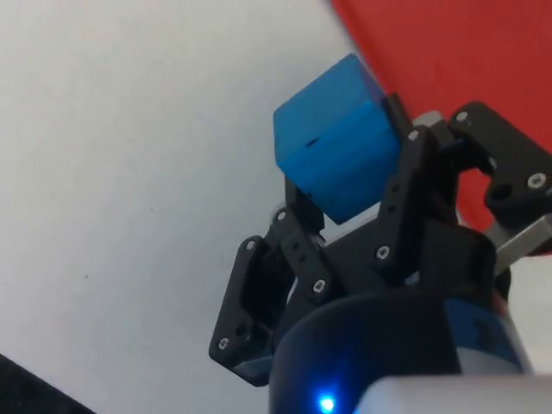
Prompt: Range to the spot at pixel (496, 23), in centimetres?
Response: 35.8 cm

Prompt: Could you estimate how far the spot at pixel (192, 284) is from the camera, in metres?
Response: 0.533 m

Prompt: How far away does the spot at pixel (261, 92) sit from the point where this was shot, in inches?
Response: 15.8 in

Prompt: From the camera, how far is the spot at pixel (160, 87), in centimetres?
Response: 40.3 cm

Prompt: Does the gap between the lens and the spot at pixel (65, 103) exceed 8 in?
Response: yes

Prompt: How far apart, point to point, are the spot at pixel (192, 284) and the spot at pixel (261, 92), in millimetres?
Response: 222 mm

